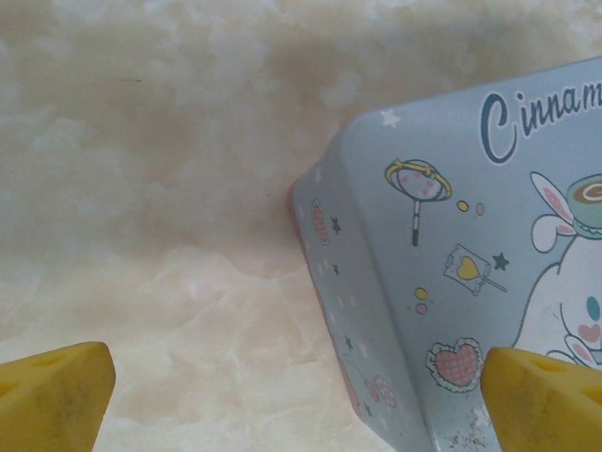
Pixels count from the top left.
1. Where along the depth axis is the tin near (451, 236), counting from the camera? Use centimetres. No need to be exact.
about 11 centimetres
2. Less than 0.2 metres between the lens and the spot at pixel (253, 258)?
yes
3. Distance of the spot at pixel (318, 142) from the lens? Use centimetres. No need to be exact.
about 19 centimetres
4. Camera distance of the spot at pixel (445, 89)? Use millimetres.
about 209 millimetres
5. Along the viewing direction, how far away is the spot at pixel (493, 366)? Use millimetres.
about 90 millimetres
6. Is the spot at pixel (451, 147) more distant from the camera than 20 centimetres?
no
